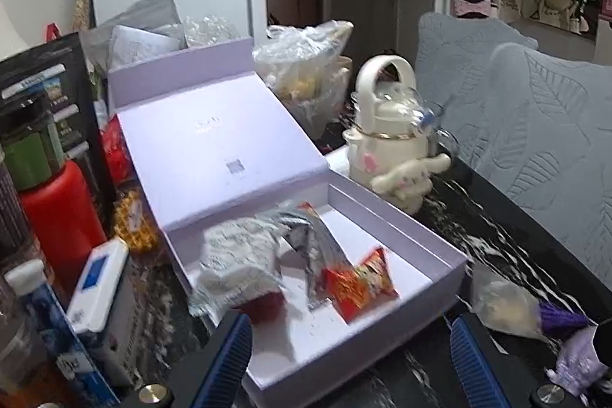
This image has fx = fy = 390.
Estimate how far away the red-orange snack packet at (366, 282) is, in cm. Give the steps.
Physical span ≈ 6.0 cm
Edge pixels: (331, 297), (389, 273)
Span in pixels = √((389 − 331)² + (297 − 273)²) = 63 px
Distance = focal length × physical span / span in pixels = 390 × 6.0 / 63 = 37.1 cm
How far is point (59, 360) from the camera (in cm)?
21.3
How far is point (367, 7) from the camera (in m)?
2.916
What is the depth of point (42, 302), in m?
0.203
